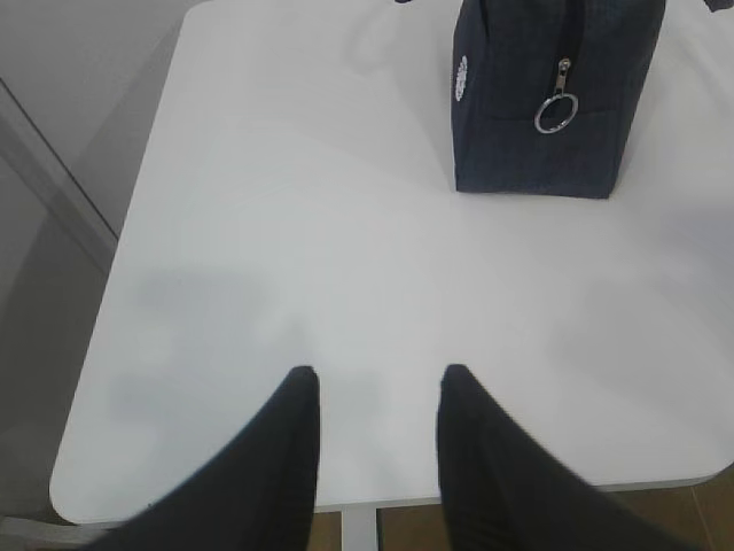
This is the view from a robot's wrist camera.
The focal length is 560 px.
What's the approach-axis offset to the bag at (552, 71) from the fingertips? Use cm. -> Looks like 29 centimetres.
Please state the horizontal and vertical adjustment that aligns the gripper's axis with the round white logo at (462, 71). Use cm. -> Move the gripper 7 centimetres right and 5 centimetres up.
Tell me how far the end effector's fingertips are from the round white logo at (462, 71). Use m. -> Around 0.38 metres, I'd say.
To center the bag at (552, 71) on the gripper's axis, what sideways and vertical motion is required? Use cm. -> In the gripper's own frame, pointing the fingers straight at the bag at (552, 71) calls for a shift of 11 centimetres right and 6 centimetres up.
